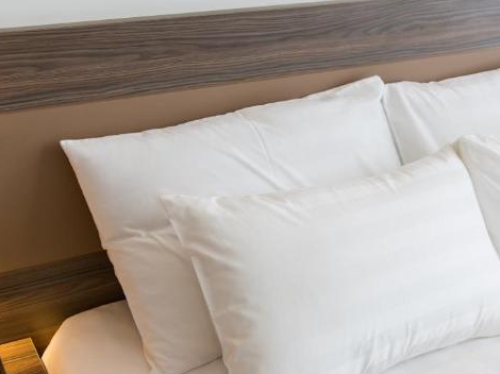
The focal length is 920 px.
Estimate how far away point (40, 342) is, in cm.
190.1
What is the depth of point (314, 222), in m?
1.605
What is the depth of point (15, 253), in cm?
180.7
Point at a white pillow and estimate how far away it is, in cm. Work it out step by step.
Location: (343, 283)
Edge pixels: (212, 316), (494, 248)
Span in pixels = sqrt((494 - 212)^2 + (316 - 248)^2) = 290 px
Physical span: about 50.2 cm
Distance from the camera = focal length * physical span / span in pixels = 920 * 50.2 / 290 = 159.3 cm
